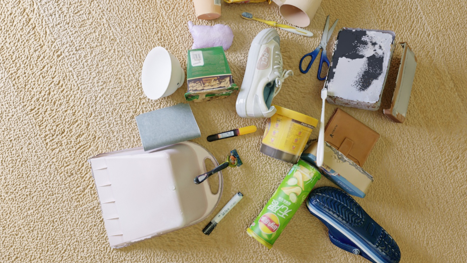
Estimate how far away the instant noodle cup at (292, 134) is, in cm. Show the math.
Edges: (296, 111), (278, 159)
True size parallel to the image plane ≈ 12.0 cm
Apparent size = √((296 - 278)² + (159 - 111)²) = 51 px
Focal length ≈ 330 px
Distance from the camera = focal length × true size / apparent size = 330 × 12.0 / 51 = 77.6 cm
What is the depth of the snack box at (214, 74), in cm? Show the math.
Edges: (209, 47), (209, 100)
True size parallel to the image plane ≈ 12.0 cm
Apparent size = 100 - 47 = 53 px
Distance from the camera = focal length × true size / apparent size = 330 × 12.0 / 53 = 74.7 cm
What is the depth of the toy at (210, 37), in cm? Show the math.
Edges: (190, 33), (233, 35)
True size parallel to the image plane ≈ 10.2 cm
Apparent size = √((233 - 190)² + (35 - 33)²) = 43 px
Distance from the camera = focal length × true size / apparent size = 330 × 10.2 / 43 = 78.3 cm
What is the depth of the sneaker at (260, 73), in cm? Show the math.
Edges: (274, 28), (252, 117)
True size parallel to the image plane ≈ 20.7 cm
Apparent size = √((274 - 252)² + (117 - 28)²) = 92 px
Distance from the camera = focal length × true size / apparent size = 330 × 20.7 / 92 = 74.2 cm
